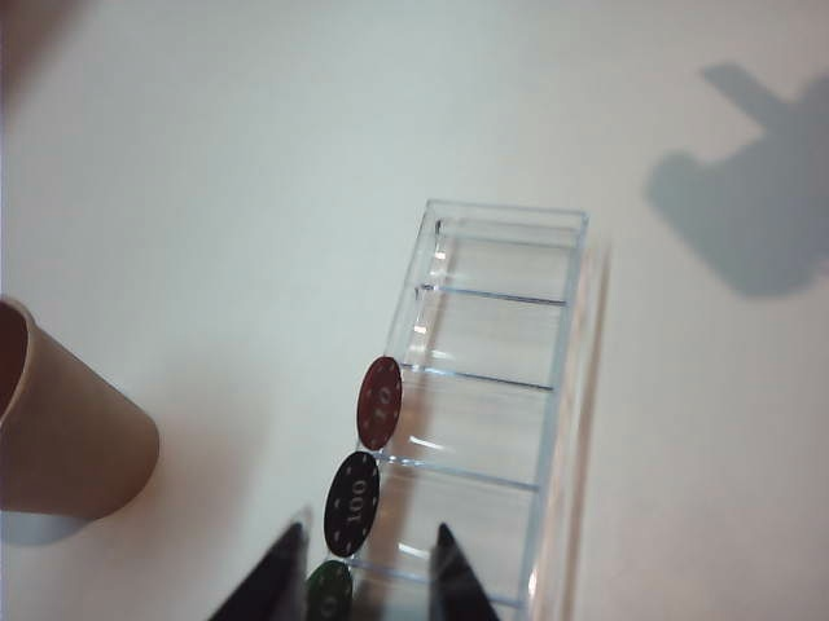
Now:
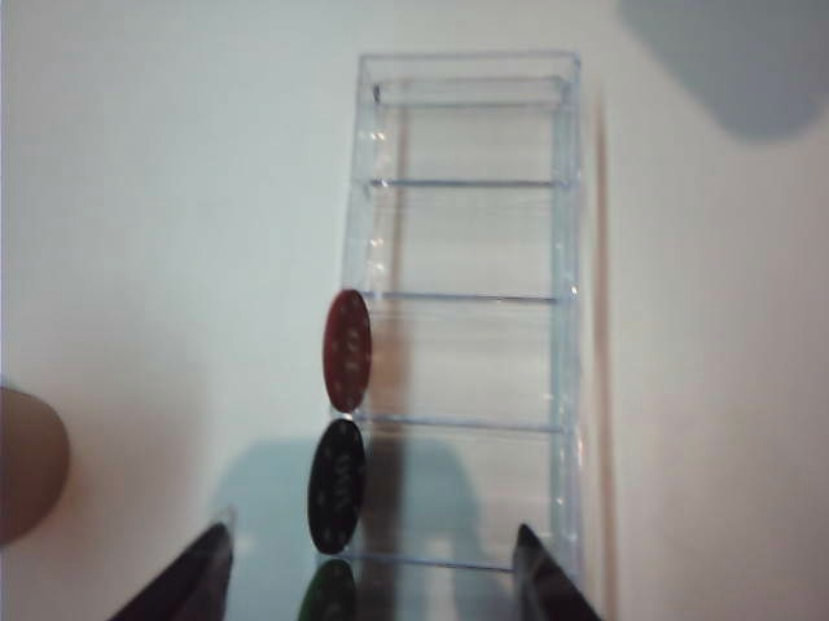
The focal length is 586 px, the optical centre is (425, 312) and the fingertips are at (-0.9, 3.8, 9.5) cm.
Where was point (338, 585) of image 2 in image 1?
[338, 583]
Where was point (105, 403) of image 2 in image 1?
[192, 417]
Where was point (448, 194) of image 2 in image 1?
[480, 302]
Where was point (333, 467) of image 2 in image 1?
[351, 486]
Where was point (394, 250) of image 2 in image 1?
[432, 337]
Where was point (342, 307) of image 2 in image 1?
[380, 367]
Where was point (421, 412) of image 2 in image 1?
[431, 461]
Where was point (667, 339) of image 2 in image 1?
[640, 434]
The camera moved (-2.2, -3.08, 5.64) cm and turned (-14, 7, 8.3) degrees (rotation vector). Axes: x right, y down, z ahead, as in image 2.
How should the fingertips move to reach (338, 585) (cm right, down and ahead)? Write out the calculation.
Match in image 1: (338, 583)
Lens distortion: small
Without the rotation = (338, 583) rotated by (14, -7, -8.3) degrees = (301, 442)
Parallax in y = 442 − 585 = -143 px
Pixels from centre = 442 − 312 = 130 px
Depth = (focal length × move down − pixels from centre × move ahead) ÷ parallax = (586 × (-3.08) − 130 × 5.64) ÷ (-143) = (-1804.88 − 733.2) ÷ (-143) = -2538.08 ÷ (-143) = 17.7 cm
Right of the camera = (x − centre x) × depth ÷ focal length = (338 − 425) × 17.7 ÷ 586 = -2.6 cm
Down from the camera = (y − centre y) × depth ÷ focal length = (585 − 312) × 17.7 ÷ 586 = 8.2 cm
From the fingertips = (right, down, depth) − fingertips = (-2.6, 8.2, 17.7) − (-0.9, 3.8, 9.5) = (-1.7, 4.4, 8.2) cm
Between the fingers? no
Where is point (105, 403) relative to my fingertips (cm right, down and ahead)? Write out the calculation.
Match in image 1: (192, 417)
Lens distortion: small
Without the rotation = (192, 417) rotated by (14, -7, -8.3) degrees = (119, 314)
Parallax in y = 314 − 403 = -89 px
Pixels from centre = 314 − 312 = 2 px
Depth = (focal length × move down − pixels from centre × move ahead) ÷ parallax = (586 × (-3.08) − 2 × 5.64) ÷ (-89) = (-1804.88 − 11.28) ÷ (-89) = -1816.16 ÷ (-89) = 20.4 cm
Right of the camera = (x − centre x) × depth ÷ focal length = (105 − 425) × 20.4 ÷ 586 = -11.1 cm
Down from the camera = (y − centre y) × depth ÷ focal length = (403 − 312) × 20.4 ÷ 586 = 3.2 cm
From the fingertips = (right, down, depth) − fingertips = (-11.1, 3.2, 20.4) − (-0.9, 3.8, 9.5) = (-10.2, -0.6, 10.9) cm
Between the fingers? no
